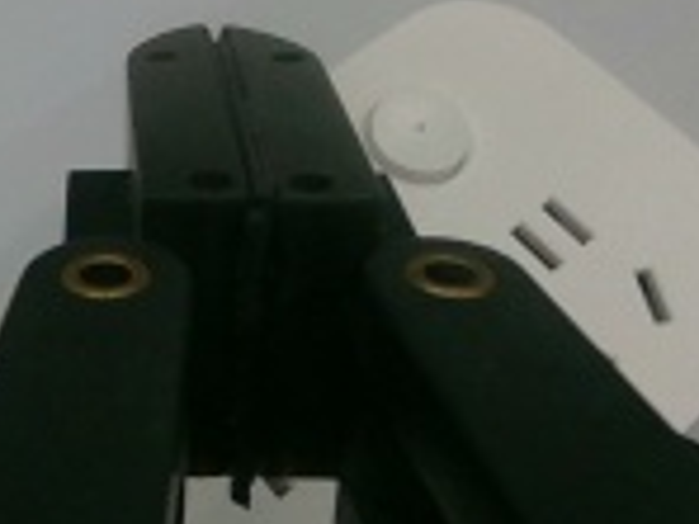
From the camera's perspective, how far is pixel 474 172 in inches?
5.93

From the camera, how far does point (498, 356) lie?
0.240 feet

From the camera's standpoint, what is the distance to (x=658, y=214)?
15.2cm

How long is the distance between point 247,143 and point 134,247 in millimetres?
18

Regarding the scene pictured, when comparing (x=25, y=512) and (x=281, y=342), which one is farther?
(x=281, y=342)

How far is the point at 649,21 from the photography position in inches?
8.39

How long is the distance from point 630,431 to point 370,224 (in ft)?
0.091

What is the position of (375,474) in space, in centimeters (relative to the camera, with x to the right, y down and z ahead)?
(0.2, 1.6, 8.3)

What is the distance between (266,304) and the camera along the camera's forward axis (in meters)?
0.087

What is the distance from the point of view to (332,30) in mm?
199

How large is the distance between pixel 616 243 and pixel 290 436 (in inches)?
2.91

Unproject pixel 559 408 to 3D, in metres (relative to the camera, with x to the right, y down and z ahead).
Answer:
(0.013, 0.009, 0.069)

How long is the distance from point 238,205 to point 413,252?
0.047ft

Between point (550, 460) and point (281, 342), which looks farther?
point (281, 342)

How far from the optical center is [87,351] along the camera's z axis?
0.068 metres

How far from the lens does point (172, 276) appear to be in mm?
77

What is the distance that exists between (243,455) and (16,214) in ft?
0.317

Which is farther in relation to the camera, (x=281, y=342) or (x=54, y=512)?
(x=281, y=342)

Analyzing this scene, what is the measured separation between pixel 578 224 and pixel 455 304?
2.97 inches

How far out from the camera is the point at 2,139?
176 mm

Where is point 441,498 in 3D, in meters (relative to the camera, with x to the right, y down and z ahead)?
(0.005, 0.015, 0.070)
